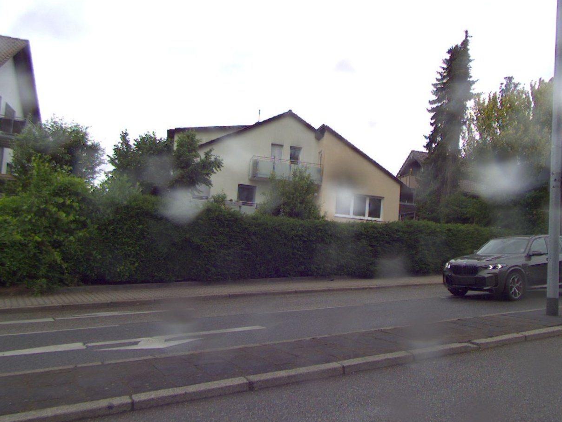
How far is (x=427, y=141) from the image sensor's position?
34103 mm

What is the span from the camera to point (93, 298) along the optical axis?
11139 mm

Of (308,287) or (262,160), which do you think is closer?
(308,287)

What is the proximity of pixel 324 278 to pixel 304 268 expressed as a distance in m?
0.82

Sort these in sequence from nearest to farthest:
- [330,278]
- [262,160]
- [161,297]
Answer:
[161,297]
[330,278]
[262,160]

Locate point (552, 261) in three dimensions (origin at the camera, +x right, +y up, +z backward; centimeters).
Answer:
(526, -95, -896)

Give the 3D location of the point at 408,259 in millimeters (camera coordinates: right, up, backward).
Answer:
(5490, -2022, -19820)

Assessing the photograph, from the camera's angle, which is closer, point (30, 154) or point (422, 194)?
point (30, 154)

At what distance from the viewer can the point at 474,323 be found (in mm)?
7581

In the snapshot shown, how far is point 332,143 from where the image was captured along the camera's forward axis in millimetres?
29221

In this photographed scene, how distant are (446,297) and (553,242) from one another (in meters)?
3.57

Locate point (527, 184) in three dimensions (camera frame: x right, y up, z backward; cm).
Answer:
(1301, 130, -2461)

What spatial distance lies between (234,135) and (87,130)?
12625 millimetres

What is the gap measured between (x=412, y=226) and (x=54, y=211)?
14.2 m

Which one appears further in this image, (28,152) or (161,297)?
(28,152)

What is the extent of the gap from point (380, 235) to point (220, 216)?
7119mm

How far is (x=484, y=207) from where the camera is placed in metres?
25.9

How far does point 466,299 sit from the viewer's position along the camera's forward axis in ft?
38.0

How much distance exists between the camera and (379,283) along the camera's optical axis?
16.4 metres

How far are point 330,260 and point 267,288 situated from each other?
4.41 metres

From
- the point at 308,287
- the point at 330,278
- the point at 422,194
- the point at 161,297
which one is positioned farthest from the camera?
the point at 422,194

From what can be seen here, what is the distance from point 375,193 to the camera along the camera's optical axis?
98.0ft

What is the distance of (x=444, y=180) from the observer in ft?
103
